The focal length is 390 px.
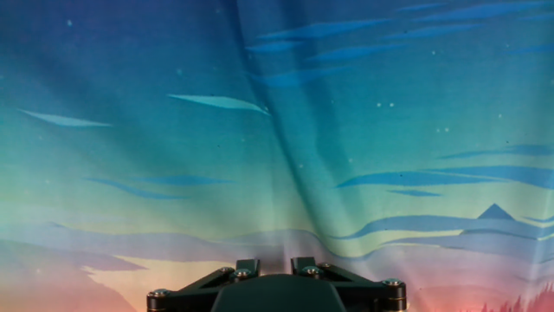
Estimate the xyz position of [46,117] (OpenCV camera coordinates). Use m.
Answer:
(-0.147, -0.028, 0.247)

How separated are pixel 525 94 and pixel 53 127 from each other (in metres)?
0.304

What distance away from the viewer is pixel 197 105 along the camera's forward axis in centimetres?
24.8

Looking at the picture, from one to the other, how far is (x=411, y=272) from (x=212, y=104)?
7.65 inches

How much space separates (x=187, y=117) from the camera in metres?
0.250

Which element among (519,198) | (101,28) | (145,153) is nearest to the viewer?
(101,28)

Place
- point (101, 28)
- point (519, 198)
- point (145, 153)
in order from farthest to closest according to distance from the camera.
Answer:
point (519, 198) > point (145, 153) > point (101, 28)

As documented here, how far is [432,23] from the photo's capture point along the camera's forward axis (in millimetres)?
237

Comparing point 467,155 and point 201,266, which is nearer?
point 467,155

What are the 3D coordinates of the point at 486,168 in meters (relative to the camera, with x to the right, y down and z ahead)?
(0.143, 0.005, 0.272)

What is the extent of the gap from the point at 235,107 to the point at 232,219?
8.1 cm

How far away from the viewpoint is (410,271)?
0.982ft

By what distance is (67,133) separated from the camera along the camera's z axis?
0.252m

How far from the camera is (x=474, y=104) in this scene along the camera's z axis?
25.5 centimetres

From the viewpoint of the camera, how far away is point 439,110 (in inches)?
10.08

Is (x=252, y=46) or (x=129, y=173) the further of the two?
(x=129, y=173)

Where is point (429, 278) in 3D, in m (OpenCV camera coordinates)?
(0.115, 0.090, 0.302)

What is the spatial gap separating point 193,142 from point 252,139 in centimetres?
3.9

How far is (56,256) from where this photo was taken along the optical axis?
0.283 metres

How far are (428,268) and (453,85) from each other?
13.8 centimetres

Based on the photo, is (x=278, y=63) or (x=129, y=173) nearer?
(x=278, y=63)

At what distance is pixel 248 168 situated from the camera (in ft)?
0.867

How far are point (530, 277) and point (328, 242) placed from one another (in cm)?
16.4
